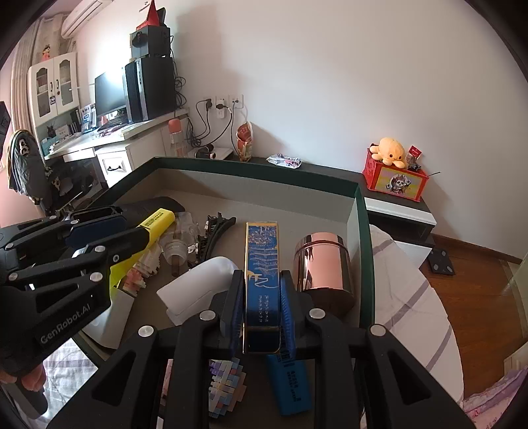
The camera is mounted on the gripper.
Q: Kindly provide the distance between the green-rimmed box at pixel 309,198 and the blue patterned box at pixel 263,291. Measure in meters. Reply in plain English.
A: I get 0.150 m.
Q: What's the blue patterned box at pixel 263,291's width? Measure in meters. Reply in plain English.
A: I'd put it at 0.017 m.
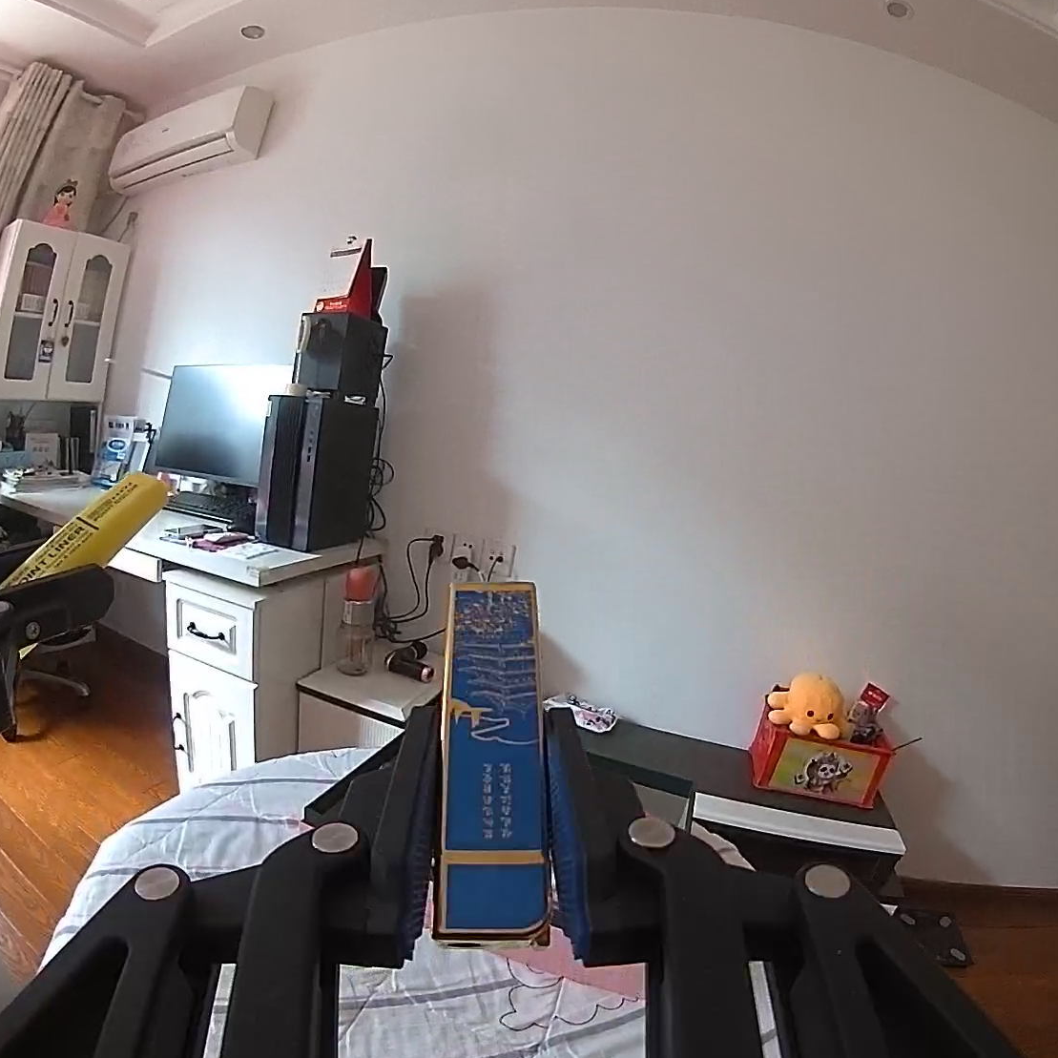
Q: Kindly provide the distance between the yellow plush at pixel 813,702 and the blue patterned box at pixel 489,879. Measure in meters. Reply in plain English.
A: I get 1.320 m.
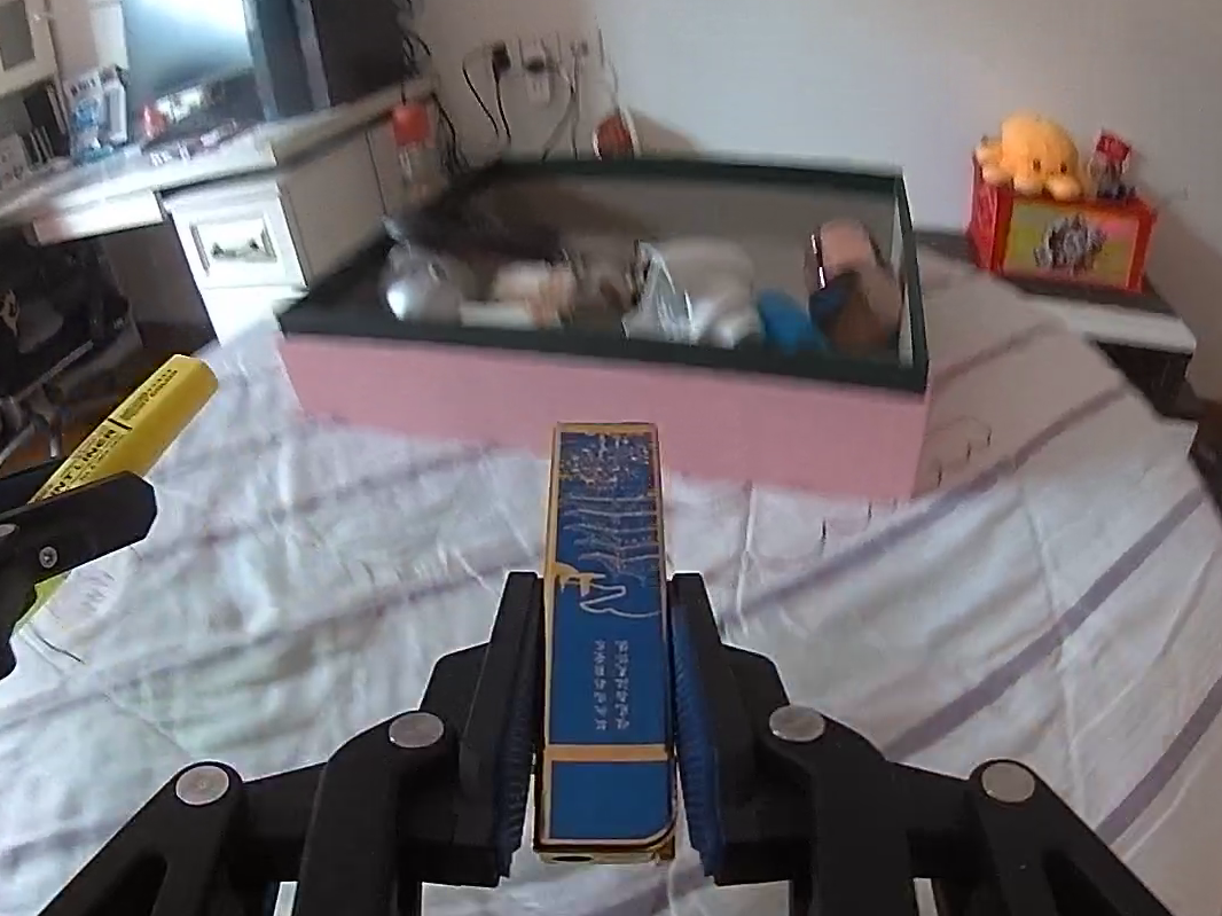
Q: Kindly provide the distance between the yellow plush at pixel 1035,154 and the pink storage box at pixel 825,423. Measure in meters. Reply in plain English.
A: I get 1.057 m.
